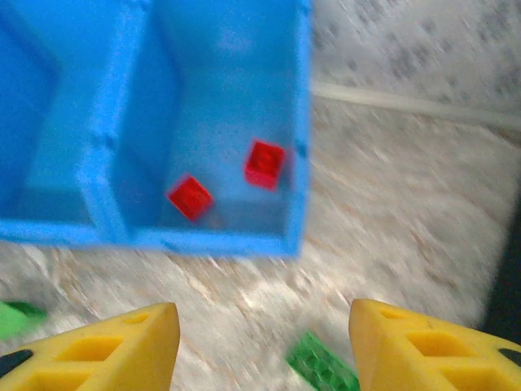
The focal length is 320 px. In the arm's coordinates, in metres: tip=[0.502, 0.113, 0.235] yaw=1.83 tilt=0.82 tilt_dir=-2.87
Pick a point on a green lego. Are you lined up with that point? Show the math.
Green lego: pixel (321, 365)
Going straight down, the gripper lands at: (266, 319)
Gap right in the image: about 0.046 m
Gap up in the image: about -0.037 m
Image right, in the arm's axes = (cos(yaw), sin(yaw)) = (cos(1.83), sin(1.83)) = (-0.256, 0.967)
Image up, in the arm's axes = (-sin(yaw), cos(yaw)) = (-0.967, -0.256)
Move = gap right * image right + gap up * image up = 0.046 * (-0.256, 0.967) + (-0.037) * (-0.967, -0.256) = (0.024, 0.054) m
Target = tip + move = (0.502, 0.113) + (0.024, 0.054) = (0.526, 0.167) m
Distance to move = sqrt(0.024^2 + 0.054^2) = 0.059 m
Lined up (within 0.02 m)? 0.059 >= 0.02, so no
